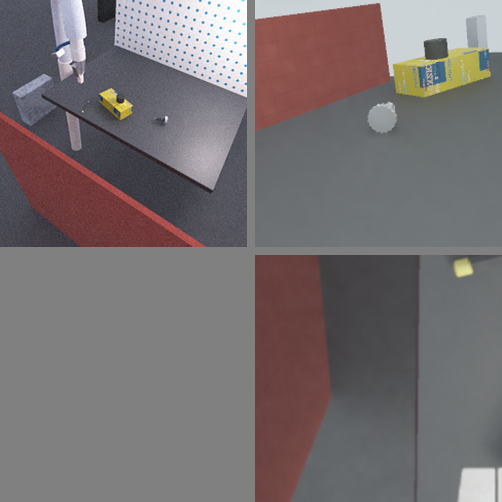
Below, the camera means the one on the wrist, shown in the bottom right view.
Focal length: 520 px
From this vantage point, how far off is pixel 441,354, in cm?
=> 32.4 centimetres.
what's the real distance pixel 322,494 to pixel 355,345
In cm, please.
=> 54.4 centimetres.
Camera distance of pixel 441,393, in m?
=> 0.339 metres.
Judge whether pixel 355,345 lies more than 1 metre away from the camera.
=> Yes.
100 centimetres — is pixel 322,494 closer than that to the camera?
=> No.
